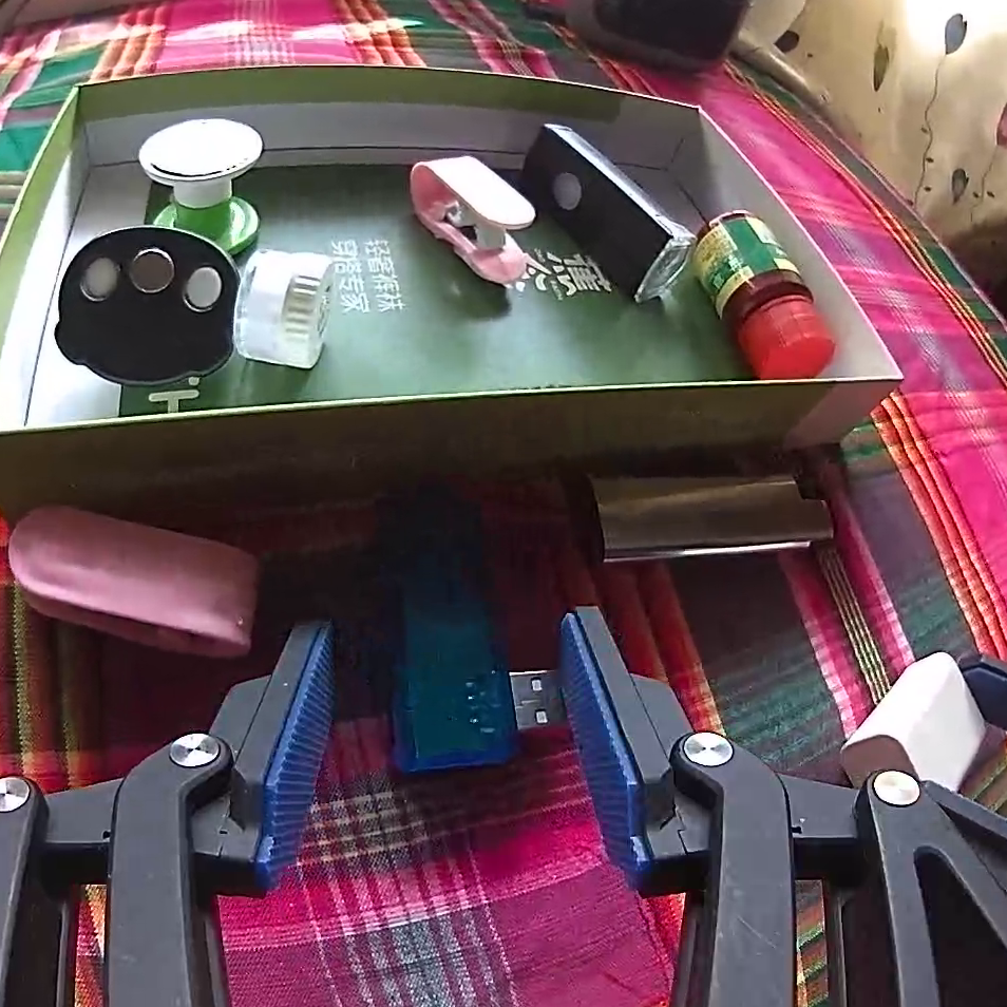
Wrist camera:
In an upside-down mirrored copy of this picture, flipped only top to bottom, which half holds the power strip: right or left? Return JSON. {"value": "left"}
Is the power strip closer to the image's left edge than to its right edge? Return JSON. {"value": "yes"}
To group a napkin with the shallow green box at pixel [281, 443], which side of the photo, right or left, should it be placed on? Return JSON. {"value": "left"}
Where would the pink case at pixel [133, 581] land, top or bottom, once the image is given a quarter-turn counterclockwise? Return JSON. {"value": "bottom"}
